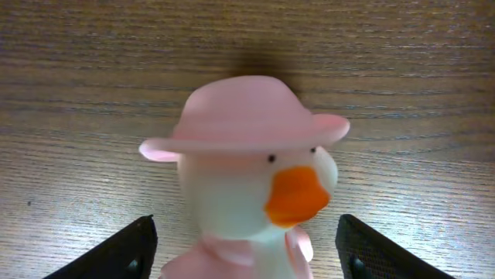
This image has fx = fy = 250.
Input: How far is the pink hat near x=244, y=115 from the end effector fingertips?
A. 0.02 m
B. 0.01 m
C. 0.04 m
Output: C. 0.04 m
Input: how far should the hand go to the side and up or down to be in front of the pink-white toy near x=257, y=167
A. 0.00 m right, 0.03 m down
B. 0.00 m right, 0.03 m up
Output: B. 0.00 m right, 0.03 m up
